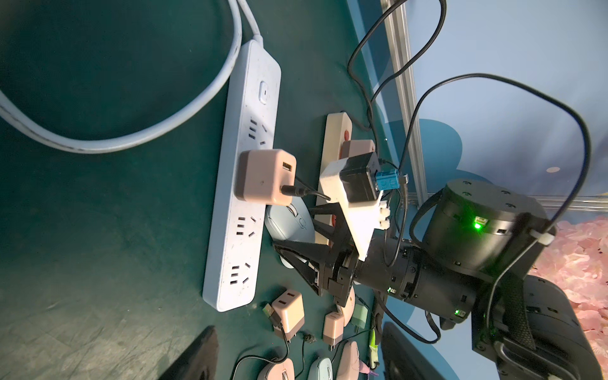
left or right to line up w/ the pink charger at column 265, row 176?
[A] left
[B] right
[A]
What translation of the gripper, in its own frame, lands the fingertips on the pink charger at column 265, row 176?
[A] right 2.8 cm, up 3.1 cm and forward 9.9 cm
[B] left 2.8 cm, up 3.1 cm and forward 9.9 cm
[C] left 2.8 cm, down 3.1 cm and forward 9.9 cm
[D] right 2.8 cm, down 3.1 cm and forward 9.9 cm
[B]
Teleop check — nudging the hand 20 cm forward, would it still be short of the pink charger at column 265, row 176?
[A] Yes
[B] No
[B]
